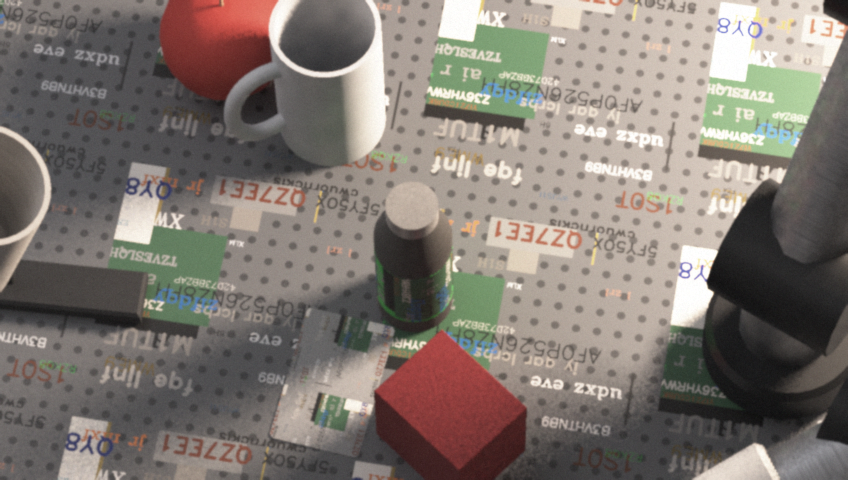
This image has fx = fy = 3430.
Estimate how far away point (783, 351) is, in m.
1.963
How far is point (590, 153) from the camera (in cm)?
208.4
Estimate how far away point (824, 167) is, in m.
1.852
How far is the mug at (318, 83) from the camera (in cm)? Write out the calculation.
True size ≈ 8.9 cm
Opposite edges: (238, 83), (383, 83)
Size in pixels = 383 − 238 = 145 px
Depth = focal length × true size ÷ size in pixels = 3430 × 8.9 ÷ 145 = 210.5 cm
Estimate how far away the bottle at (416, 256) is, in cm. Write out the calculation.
True size ≈ 4.4 cm
Opposite edges: (375, 258), (452, 255)
Size in pixels = √((452 − 375)² + (258 − 255)²) = 77 px
Depth = focal length × true size ÷ size in pixels = 3430 × 4.4 ÷ 77 = 196.0 cm
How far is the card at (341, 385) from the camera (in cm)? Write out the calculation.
True size ≈ 5.2 cm
Opposite edges: (289, 370), (373, 394)
Size in pixels = √((373 − 289)² + (394 − 370)²) = 87 px
Depth = focal length × true size ÷ size in pixels = 3430 × 5.2 ÷ 87 = 205.0 cm
